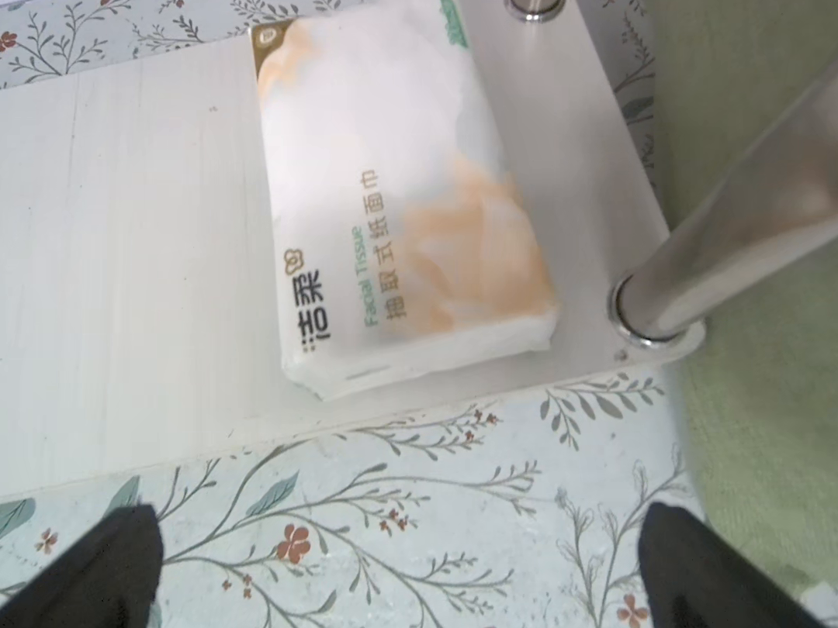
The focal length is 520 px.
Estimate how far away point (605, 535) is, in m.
0.24
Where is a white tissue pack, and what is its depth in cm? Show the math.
Location: (413, 280)
Edge pixels: (272, 217), (504, 163)
Size in pixels = sqrt((504 - 272)^2 + (217 - 163)^2) = 238 px
Real size ≈ 7.9 cm
Distance = focal length * real size / size in pixels = 520 * 7.9 / 238 = 17.3 cm
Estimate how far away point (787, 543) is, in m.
0.20
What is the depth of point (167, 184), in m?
0.25
